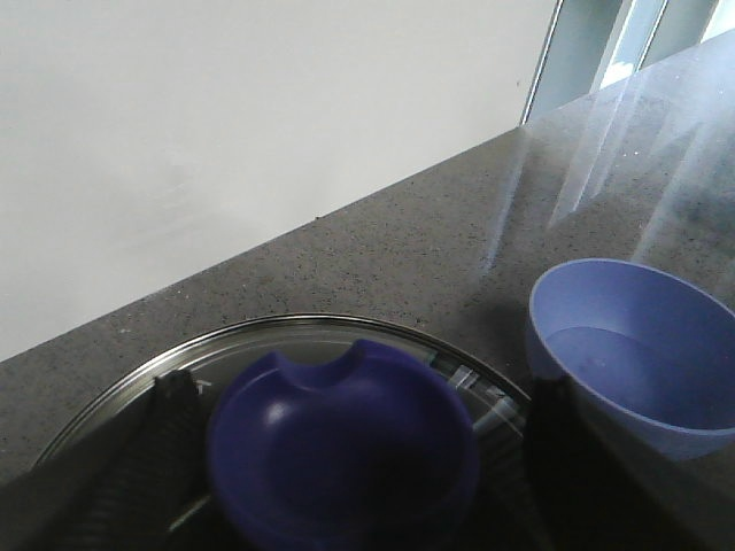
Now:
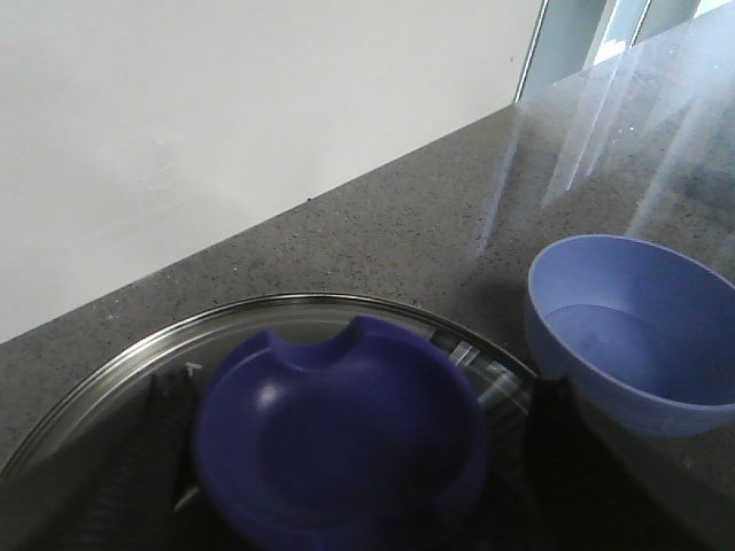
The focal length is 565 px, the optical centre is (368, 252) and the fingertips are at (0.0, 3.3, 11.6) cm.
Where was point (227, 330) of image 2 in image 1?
[238, 348]
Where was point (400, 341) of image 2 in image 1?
[400, 364]
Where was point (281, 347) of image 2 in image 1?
[288, 367]
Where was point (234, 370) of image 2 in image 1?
[244, 388]
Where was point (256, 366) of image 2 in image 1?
[265, 385]
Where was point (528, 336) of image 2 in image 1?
[529, 358]
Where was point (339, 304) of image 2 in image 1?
[343, 326]
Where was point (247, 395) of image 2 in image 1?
[256, 412]
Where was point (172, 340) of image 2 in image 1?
[184, 357]
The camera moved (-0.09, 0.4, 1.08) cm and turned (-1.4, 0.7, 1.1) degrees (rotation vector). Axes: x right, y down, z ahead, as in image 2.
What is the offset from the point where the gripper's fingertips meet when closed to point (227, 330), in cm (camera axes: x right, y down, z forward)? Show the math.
Same point in image 1: (238, 348)
Lens distortion: small
Without the rotation = (238, 348) rotated by (1.4, -0.7, -1.1) degrees = (233, 337)
Shift in y = 337 - 330 = 7 px, too small to triangulate
Depth ≈ 19.2 cm
Right of the camera = (x - centre x) · depth / focal length = (227 - 368) · 19.2 / 565 = -4.8 cm
Down from the camera = (y - centre y) · depth / focal length = (330 - 252) · 19.2 / 565 = 2.7 cm
From the fingertips = (right, down, depth) - fingertips = (-4.8, 2.7, 19.2) - (0.0, 3.3, 11.6) = (-4.8, -0.6, 7.6) cm
Would the fingertips close on that exact spot? no
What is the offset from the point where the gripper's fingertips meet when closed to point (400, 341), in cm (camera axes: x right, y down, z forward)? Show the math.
Same point in image 1: (400, 364)
Lens distortion: small
Without the rotation = (400, 364) rotated by (1.4, -0.7, -1.1) degrees = (395, 349)
Shift in y = 349 - 341 = 8 px, too small to triangulate
Depth ≈ 13.5 cm
Right of the camera = (x - centre x) · depth / focal length = (400 - 368) · 13.5 / 565 = 0.8 cm
Down from the camera = (y - centre y) · depth / focal length = (341 - 252) · 13.5 / 565 = 2.1 cm
From the fingertips = (right, down, depth) - fingertips = (0.8, 2.1, 13.5) - (0.0, 3.3, 11.6) = (0.8, -1.2, 1.9) cm
Would the fingertips close on that exact spot? no
